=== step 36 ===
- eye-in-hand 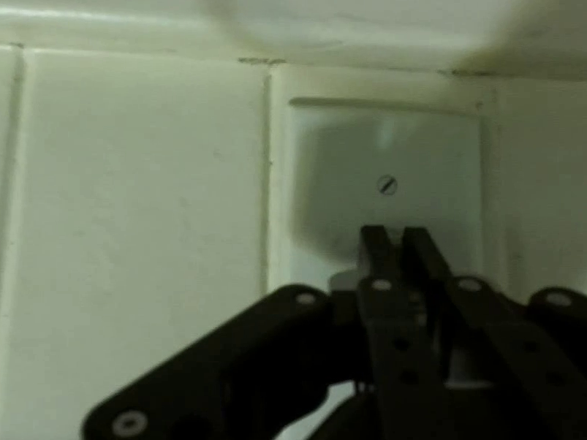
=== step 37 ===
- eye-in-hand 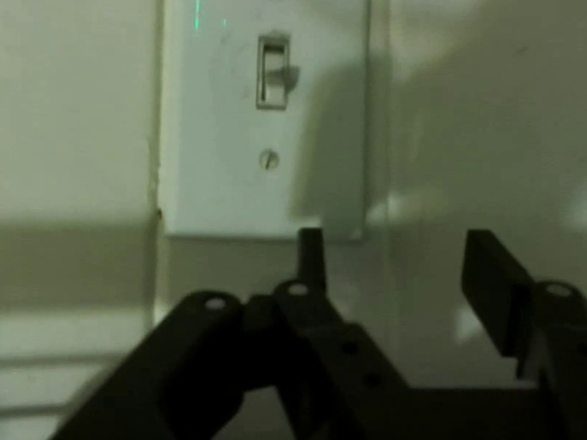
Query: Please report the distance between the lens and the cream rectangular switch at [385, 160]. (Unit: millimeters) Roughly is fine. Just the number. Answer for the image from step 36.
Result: 184
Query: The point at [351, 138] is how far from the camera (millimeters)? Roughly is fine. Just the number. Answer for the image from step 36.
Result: 184
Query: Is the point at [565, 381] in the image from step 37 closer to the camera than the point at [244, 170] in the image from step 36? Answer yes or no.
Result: yes
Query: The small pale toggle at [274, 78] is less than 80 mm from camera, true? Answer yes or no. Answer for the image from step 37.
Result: no
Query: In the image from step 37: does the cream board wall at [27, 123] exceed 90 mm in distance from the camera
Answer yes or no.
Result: yes
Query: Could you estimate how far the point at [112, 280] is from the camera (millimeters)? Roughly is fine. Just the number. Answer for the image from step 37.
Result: 182
